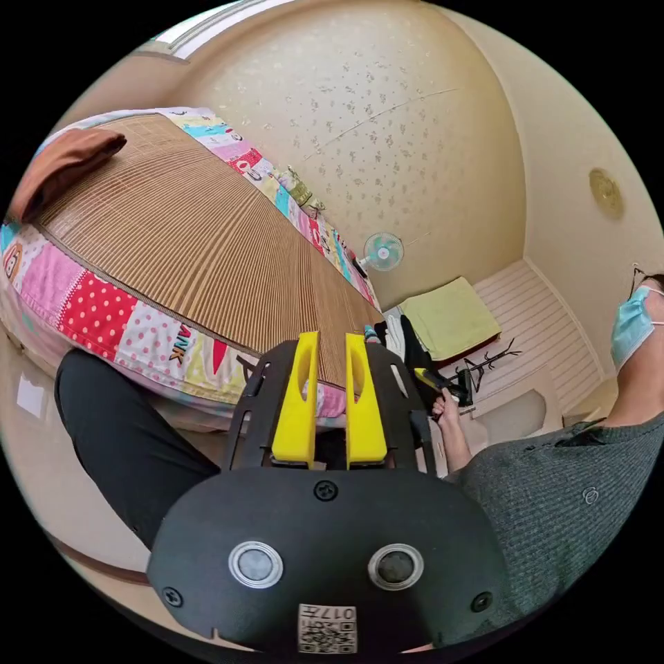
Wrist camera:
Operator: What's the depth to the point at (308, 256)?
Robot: 3.2 feet.
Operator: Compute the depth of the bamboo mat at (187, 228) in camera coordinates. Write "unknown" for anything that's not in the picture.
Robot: 1.2 feet.
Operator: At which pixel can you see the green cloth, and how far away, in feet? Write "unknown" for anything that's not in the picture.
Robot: (449, 318), 7.9 feet
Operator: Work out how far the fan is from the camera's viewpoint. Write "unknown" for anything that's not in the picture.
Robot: 5.8 feet.
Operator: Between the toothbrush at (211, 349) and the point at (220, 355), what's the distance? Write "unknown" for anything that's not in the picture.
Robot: unknown
